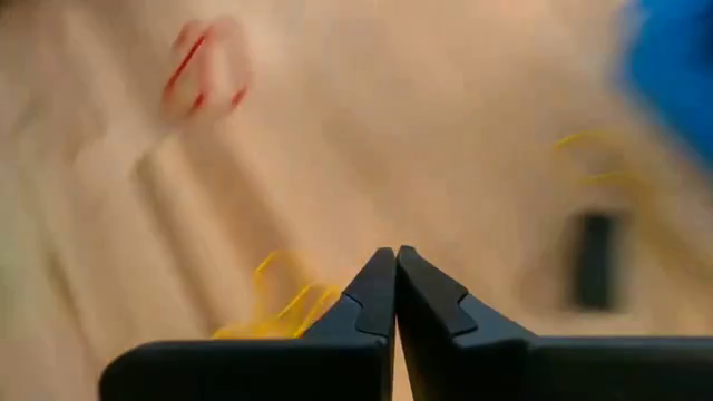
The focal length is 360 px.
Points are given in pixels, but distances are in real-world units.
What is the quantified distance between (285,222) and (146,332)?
5.27 inches

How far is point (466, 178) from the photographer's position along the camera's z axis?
218 millimetres

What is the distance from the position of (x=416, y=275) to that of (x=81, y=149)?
32.7 cm

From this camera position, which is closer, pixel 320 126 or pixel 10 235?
pixel 320 126

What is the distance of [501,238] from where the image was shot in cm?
20.9

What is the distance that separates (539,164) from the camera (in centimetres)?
20.9

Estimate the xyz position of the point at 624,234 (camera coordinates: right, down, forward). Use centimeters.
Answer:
(14.2, 1.8, 19.5)

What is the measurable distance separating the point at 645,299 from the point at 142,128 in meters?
0.352

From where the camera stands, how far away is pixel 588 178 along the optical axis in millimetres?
202

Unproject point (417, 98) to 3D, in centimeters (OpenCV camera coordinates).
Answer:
(3.4, -6.5, 23.0)

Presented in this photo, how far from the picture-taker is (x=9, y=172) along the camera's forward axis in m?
0.309

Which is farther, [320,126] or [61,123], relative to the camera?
[61,123]

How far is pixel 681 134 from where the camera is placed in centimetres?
19.1

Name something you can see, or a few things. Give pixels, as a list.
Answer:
- red band (202, 65)

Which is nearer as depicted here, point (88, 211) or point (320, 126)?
point (320, 126)

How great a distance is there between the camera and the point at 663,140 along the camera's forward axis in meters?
0.195

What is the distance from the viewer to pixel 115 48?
0.974ft

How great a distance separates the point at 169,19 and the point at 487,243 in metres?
0.294
